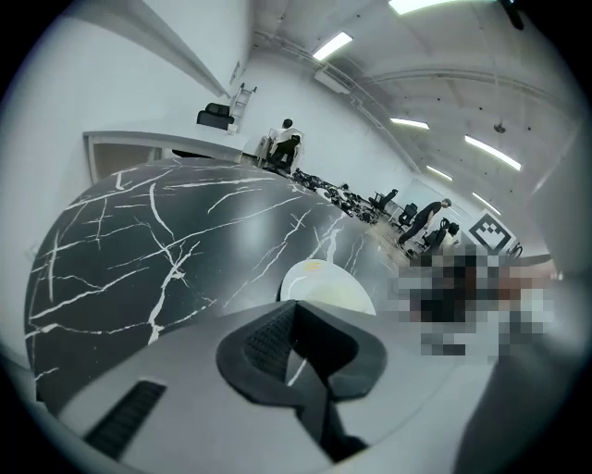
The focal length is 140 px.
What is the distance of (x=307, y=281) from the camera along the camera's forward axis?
0.190 m

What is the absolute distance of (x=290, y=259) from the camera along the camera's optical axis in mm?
222

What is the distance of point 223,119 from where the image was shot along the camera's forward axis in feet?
4.771

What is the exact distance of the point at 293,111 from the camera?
124.20 inches

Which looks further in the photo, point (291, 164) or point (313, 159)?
point (313, 159)

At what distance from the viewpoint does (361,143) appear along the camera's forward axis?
406.8cm

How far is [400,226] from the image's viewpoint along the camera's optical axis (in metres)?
4.594

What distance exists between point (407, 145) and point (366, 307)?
21.734 feet

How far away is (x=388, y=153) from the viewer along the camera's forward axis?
4.397 meters

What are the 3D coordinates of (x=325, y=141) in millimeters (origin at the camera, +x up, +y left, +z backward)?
(2915, -972, -3861)

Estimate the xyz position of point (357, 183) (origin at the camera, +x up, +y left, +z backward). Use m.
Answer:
(1.956, -2.472, -5.001)

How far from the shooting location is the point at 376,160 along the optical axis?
4513 millimetres

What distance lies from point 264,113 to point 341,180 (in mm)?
3363

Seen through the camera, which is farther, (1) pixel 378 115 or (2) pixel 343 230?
(1) pixel 378 115

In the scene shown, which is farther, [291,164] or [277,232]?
[291,164]

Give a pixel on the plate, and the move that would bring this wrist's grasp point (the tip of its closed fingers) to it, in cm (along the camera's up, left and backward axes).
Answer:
(328, 285), offset (-2.4, -4.3, -8.7)

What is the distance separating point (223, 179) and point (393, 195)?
16.170 feet

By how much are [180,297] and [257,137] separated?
173.32 inches
